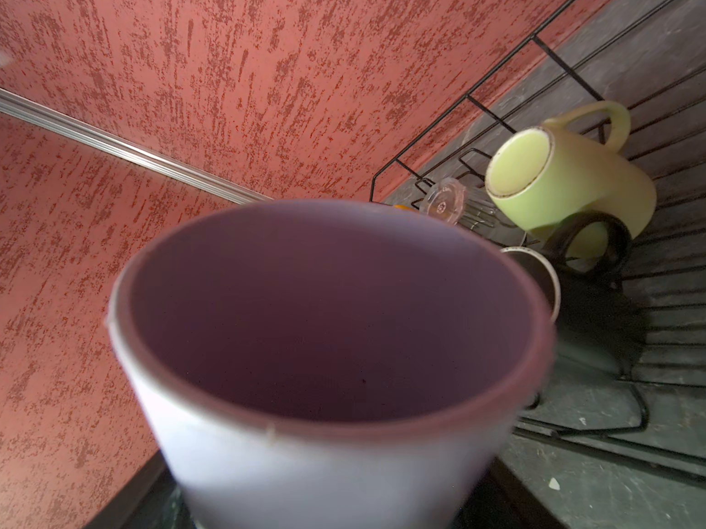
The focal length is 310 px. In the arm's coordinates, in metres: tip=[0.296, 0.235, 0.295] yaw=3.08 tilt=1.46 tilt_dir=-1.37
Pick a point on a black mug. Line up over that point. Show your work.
Black mug: pixel (601, 323)
Spot straight below the gripper: right of the image
Gap right in the image ≈ 0.014 m (measured parallel to the ground, though from here the point appears left of the landing spot)
Gap up in the image ≈ 0.092 m
Image right, in the arm's axes = (cos(yaw), sin(yaw)) = (cos(3.08), sin(3.08)) = (-0.998, 0.062)
Image up, in the arm's axes = (-sin(yaw), cos(yaw)) = (-0.062, -0.998)
Move = gap right · image right + gap up · image up = 0.014 · (-0.998, 0.062) + 0.092 · (-0.062, -0.998) = (-0.020, -0.091) m
Goal = tip + move = (0.296, 0.235) + (-0.020, -0.091) = (0.276, 0.144) m
Distance to move = √((-0.020)² + (-0.091)²) = 0.093 m
Lined up to begin with (within 0.02 m)? 0.093 ≥ 0.02, so no
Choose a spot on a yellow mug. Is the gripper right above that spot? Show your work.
Yellow mug: pixel (555, 173)
Spot straight below the gripper: right of the image
Gap right in the image ≈ 0.064 m (measured parallel to the ground, though from here the point appears left of the landing spot)
Gap up in the image ≈ 0.168 m
Image right, in the arm's axes = (cos(yaw), sin(yaw)) = (cos(3.08), sin(3.08)) = (-0.998, 0.062)
Image up, in the arm's axes = (-sin(yaw), cos(yaw)) = (-0.062, -0.998)
Move = gap right · image right + gap up · image up = 0.064 · (-0.998, 0.062) + 0.168 · (-0.062, -0.998) = (-0.074, -0.164) m
Goal = tip + move = (0.296, 0.235) + (-0.074, -0.164) = (0.222, 0.071) m
Distance to move = √((-0.074)² + (-0.164)²) = 0.180 m
Lined up (within 0.02 m)? 0.180 ≥ 0.02, so no
